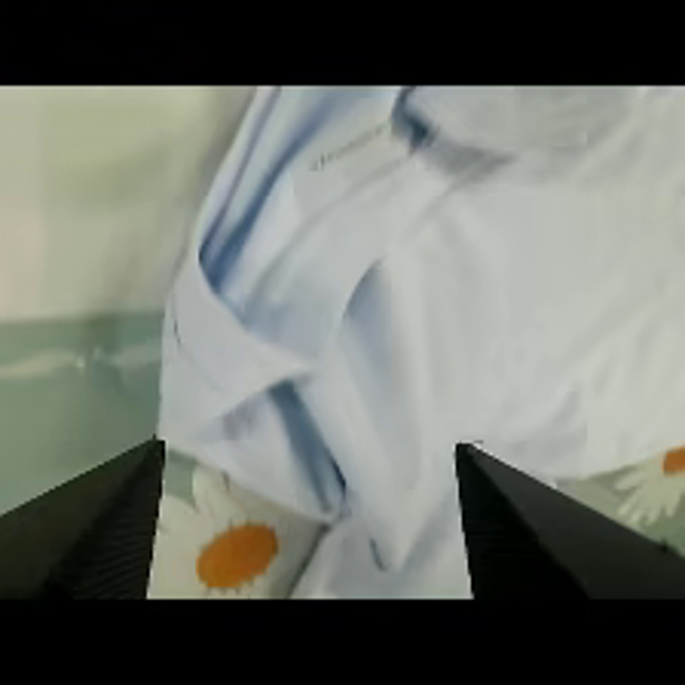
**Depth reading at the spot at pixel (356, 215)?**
Approx. 28.3 cm

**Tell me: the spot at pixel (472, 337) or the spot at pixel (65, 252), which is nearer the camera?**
The spot at pixel (65, 252)

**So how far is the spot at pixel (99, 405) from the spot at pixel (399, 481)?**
Approx. 15.5 cm

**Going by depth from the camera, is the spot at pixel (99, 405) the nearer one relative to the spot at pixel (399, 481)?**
Yes

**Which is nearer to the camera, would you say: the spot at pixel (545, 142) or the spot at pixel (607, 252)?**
The spot at pixel (545, 142)

